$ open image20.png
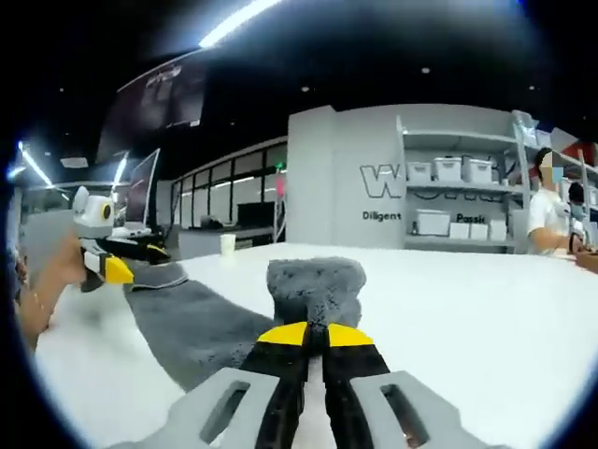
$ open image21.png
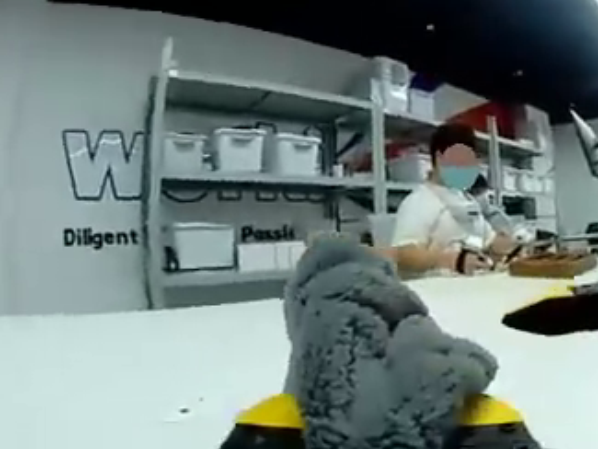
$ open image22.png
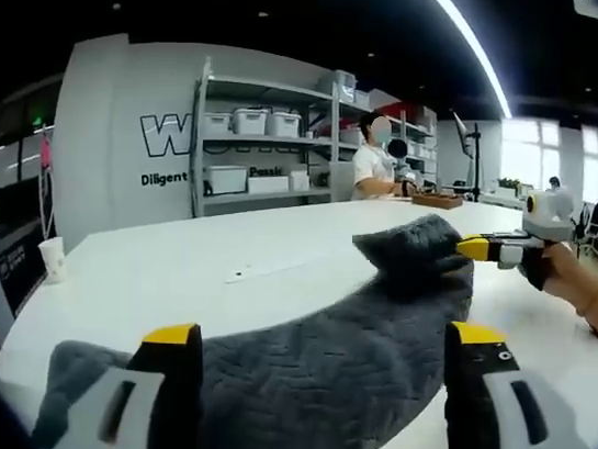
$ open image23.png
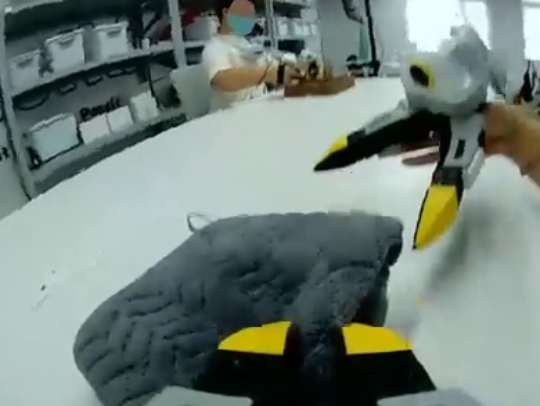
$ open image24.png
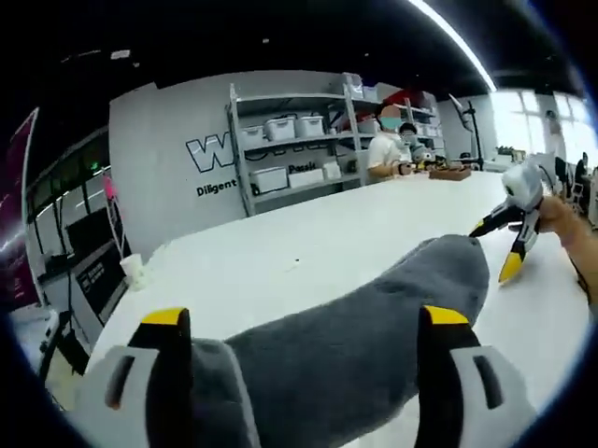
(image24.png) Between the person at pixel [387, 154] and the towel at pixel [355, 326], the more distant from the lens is the person.
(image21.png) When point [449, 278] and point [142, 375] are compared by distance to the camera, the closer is point [142, 375].
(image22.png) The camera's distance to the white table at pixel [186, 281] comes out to 0.358 meters.
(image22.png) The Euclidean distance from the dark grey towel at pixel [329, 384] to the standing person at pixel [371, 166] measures 1.551 meters.
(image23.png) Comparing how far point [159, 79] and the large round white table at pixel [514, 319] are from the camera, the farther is point [159, 79].
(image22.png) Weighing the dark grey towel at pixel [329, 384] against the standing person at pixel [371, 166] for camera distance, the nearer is the dark grey towel.
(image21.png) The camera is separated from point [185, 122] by 2.601 meters.
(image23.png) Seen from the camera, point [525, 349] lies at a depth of 0.118 meters.
